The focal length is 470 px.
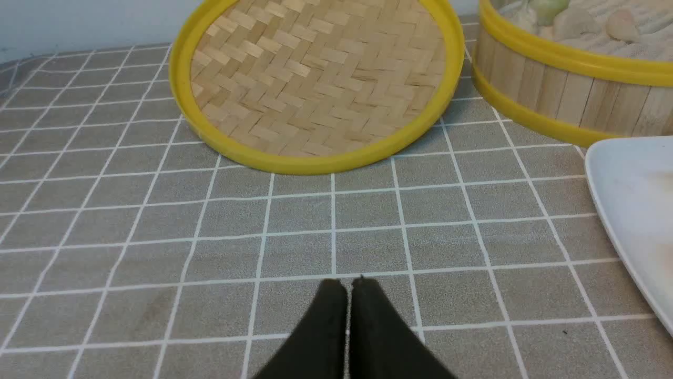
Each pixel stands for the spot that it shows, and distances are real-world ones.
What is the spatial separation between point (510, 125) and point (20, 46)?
0.56m

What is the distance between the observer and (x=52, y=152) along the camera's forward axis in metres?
0.41

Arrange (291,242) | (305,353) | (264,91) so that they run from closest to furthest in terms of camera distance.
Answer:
(305,353), (291,242), (264,91)

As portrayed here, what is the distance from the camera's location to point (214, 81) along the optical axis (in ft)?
1.39

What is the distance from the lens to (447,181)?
34.9cm

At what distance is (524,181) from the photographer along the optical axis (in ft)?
1.12

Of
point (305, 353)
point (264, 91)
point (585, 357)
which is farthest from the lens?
point (264, 91)

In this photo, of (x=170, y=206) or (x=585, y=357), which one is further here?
(x=170, y=206)

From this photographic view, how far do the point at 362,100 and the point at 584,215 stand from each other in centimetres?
19.5

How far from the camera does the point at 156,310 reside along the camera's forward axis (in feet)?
0.92

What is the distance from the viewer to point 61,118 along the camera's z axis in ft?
1.48

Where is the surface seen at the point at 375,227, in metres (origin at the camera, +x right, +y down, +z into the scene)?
(0.025, 0.022, 0.320)

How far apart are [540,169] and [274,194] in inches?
7.75

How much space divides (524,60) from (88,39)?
0.49 m

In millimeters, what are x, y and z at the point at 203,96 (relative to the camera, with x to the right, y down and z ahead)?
(-118, -86, 412)

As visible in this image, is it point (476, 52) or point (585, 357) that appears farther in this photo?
point (476, 52)

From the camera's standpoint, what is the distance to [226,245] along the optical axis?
31.7 centimetres

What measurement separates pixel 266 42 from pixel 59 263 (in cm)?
26.2

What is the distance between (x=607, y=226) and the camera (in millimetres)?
278

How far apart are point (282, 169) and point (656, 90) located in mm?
264

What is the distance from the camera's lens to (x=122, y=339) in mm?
268

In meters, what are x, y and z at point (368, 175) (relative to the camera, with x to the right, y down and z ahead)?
(0.022, -0.016, 0.361)

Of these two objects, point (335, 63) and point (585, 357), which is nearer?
point (585, 357)
